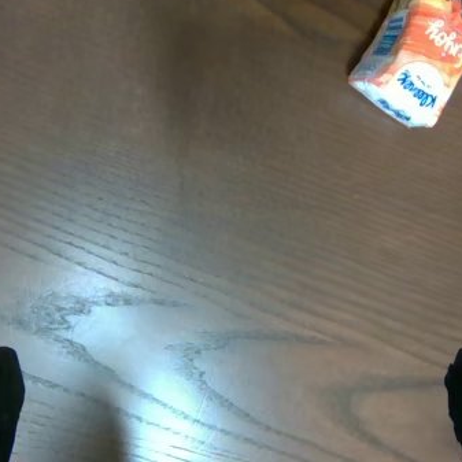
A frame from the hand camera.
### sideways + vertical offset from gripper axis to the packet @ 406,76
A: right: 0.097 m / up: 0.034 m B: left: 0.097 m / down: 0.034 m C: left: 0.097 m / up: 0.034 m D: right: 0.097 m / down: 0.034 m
A

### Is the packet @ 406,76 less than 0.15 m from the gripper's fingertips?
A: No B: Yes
A

